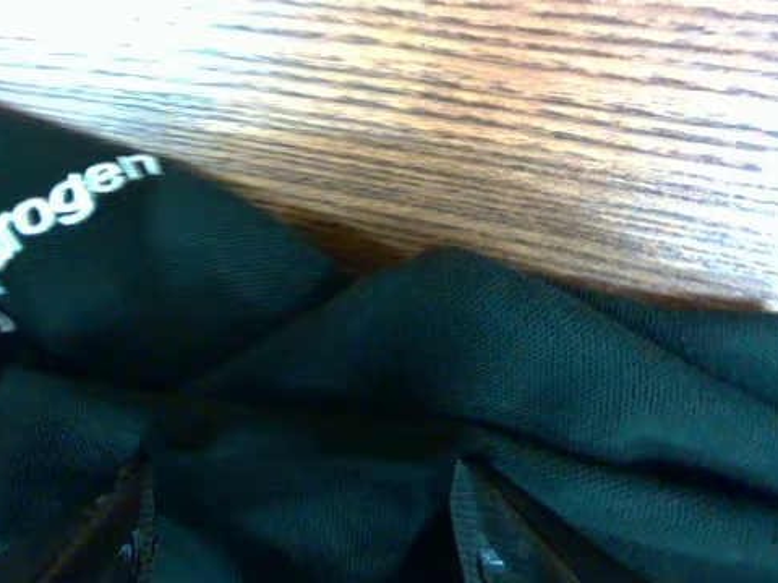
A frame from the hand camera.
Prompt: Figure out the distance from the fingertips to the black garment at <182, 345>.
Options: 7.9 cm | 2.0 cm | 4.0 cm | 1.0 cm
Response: 4.0 cm

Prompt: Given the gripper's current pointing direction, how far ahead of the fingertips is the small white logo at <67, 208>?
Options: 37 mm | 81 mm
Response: 37 mm

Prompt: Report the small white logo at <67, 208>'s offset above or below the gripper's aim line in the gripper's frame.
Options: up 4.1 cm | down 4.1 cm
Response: up 4.1 cm

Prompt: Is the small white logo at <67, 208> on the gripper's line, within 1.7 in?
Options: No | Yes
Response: No

